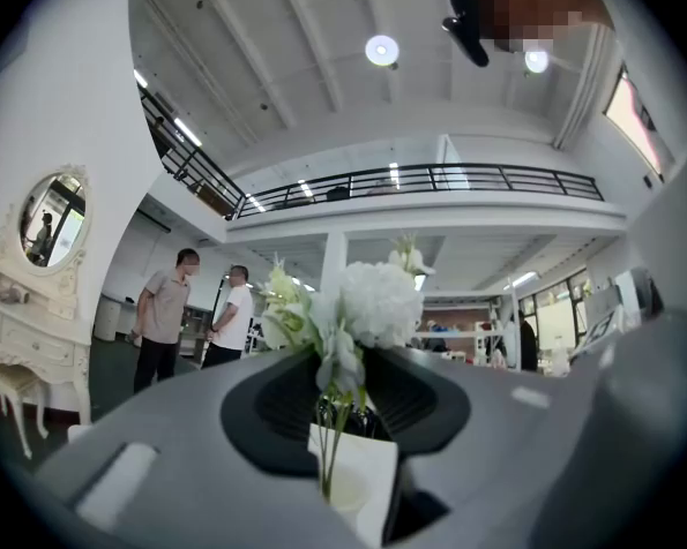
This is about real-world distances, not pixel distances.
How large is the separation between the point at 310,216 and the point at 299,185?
1.20 m

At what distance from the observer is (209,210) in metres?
2.60

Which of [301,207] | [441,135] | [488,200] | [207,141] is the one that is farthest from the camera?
[207,141]

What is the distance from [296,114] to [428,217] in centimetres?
476.5

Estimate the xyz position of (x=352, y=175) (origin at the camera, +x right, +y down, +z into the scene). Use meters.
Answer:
(0.172, -1.746, 2.796)

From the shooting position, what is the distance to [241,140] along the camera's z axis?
400.9 centimetres

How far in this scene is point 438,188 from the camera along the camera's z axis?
2412 millimetres

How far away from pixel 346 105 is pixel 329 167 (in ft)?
7.07

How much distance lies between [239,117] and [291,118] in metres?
1.53

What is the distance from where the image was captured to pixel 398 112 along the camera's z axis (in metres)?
3.07

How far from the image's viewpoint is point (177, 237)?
9.292 feet

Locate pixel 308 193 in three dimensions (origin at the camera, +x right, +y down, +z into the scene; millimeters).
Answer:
(-696, -1640, 3240)

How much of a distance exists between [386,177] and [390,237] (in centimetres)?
122.1

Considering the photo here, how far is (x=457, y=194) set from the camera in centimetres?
188.8

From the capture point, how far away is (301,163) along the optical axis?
5.17 m

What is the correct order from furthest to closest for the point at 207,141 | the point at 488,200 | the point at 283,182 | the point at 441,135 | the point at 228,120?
the point at 283,182
the point at 207,141
the point at 228,120
the point at 441,135
the point at 488,200

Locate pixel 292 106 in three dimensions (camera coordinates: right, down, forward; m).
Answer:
(-1.369, -4.564, 3.409)

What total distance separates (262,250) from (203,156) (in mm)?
2311

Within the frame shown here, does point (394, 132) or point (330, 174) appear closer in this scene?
point (394, 132)

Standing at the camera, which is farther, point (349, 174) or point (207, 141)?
point (207, 141)

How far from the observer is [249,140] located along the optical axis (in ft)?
13.31

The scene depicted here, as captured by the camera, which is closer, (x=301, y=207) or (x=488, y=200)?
(x=488, y=200)

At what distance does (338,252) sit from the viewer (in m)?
2.15
